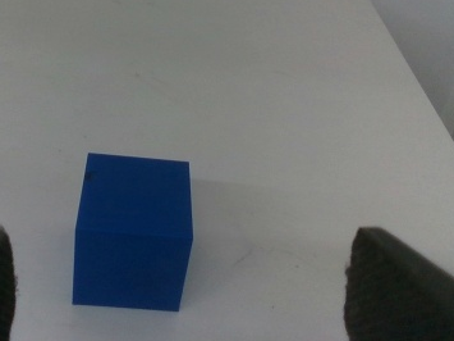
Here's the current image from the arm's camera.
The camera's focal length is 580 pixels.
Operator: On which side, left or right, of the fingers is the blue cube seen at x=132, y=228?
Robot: left
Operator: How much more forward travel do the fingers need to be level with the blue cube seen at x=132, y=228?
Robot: about 10.8 centimeters
